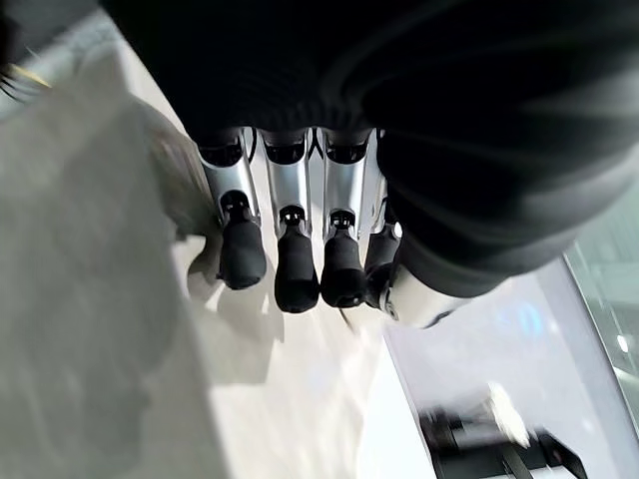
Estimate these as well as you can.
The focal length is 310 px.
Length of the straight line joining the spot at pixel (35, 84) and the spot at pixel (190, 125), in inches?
6.1 in
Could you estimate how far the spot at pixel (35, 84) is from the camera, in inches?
6.4 in
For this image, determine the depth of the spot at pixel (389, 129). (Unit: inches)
2.5 in
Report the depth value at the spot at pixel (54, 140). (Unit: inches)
5.8 in
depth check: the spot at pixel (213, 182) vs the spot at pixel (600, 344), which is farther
the spot at pixel (600, 344)
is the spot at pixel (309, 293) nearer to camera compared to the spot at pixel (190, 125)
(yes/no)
no
